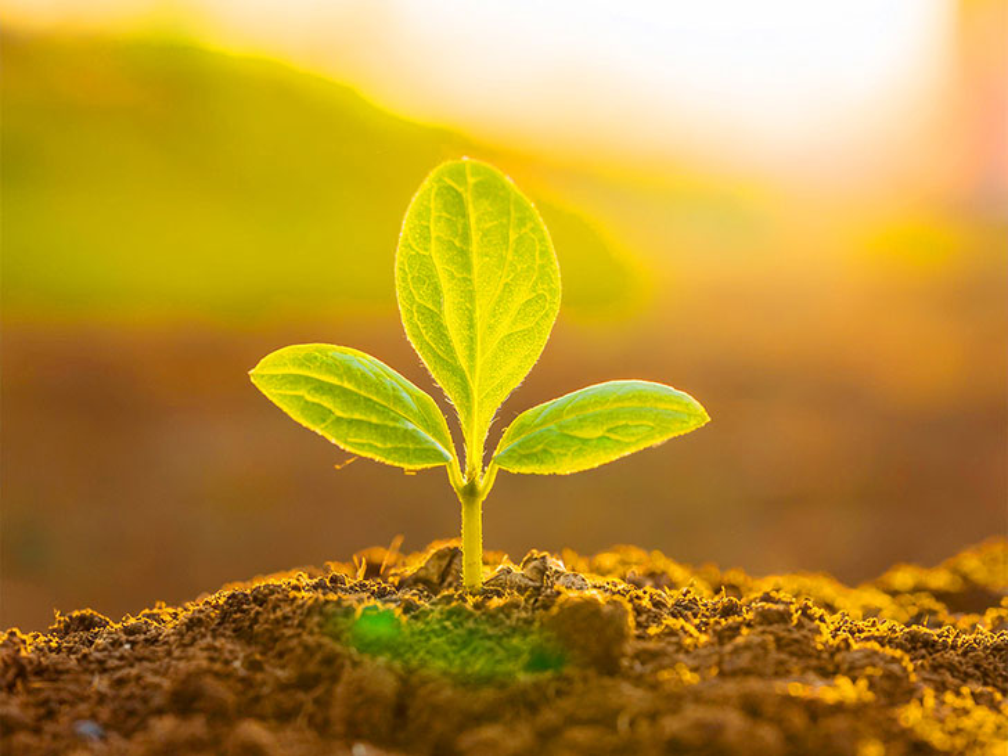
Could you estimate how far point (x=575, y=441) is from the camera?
8.2 inches
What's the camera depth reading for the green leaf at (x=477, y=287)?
8.3 inches
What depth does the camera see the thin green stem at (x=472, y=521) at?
8.4 inches
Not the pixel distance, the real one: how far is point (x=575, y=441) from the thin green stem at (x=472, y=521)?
0.8 inches
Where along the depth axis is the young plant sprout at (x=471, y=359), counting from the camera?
8.5 inches
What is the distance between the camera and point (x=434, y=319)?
8.4 inches
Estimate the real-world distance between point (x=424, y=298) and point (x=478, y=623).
2.0 inches
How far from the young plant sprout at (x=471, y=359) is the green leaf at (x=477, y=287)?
0.5 inches
